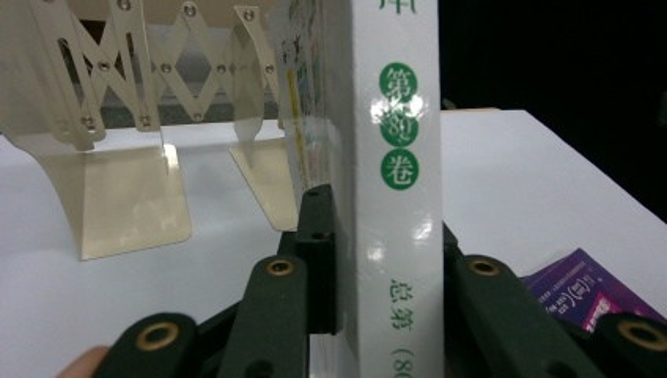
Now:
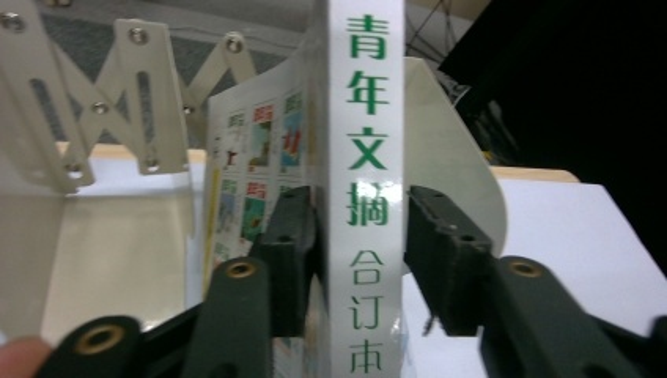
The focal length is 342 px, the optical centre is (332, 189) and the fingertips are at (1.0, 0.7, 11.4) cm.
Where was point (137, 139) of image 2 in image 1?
[132, 96]
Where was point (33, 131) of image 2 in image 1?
[61, 87]
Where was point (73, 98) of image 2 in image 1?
[86, 56]
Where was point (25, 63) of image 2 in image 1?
[54, 25]
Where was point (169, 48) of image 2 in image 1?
[142, 12]
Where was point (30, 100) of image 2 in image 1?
[59, 57]
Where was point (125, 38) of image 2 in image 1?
[115, 4]
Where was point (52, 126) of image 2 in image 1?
[74, 82]
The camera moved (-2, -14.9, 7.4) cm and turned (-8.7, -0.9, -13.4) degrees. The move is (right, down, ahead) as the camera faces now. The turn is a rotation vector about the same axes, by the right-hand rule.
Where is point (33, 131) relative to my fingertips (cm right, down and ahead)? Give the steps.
Match in image 1: (61, 87)
Lens distortion: small
Without the rotation = (61, 87) rotated by (8.7, 0.9, 13.4) degrees = (89, -36)
Shift in y = -36 - 131 = -167 px
Pixels from centre = -36 - 189 = -225 px
Depth = (focal length × move down - pixels from centre × move ahead) / shift = (342 × (-14.9) - (-225) × 7.4) / (-167) = (-5095.8 - (-1665)) / (-167) = -3430.8 / (-167) = 20.5 cm
Right of the camera ≈ -18.1 cm
Down from the camera ≈ -3.5 cm
Offset = (right, down, depth) - fingertips = (-18.1, -3.5, 20.5) - (1.0, 0.7, 11.4) = (-19.1, -4.2, 9.1) cm
Would closing now pinch that exact spot? no
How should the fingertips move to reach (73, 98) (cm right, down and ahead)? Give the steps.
Match in image 1: (86, 56)
Lens distortion: small
Without the rotation = (86, 56) rotated by (8.7, 0.9, 13.4) degrees = (119, -65)
Shift in y = -65 - 98 = -163 px
Pixels from centre = -65 - 189 = -254 px
Depth = (focal length × move down - pixels from centre × move ahead) / shift = (342 × (-14.9) - (-254) × 7.4) / (-163) = (-5095.8 - (-1879.6)) / (-163) = -3216.2 / (-163) = 19.7 cm
Right of the camera ≈ -15.1 cm
Down from the camera ≈ -5.3 cm
Offset = (right, down, depth) - fingertips = (-15.1, -5.3, 19.7) - (1.0, 0.7, 11.4) = (-16.1, -6.0, 8.3) cm
Would closing now pinch that exact spot? no
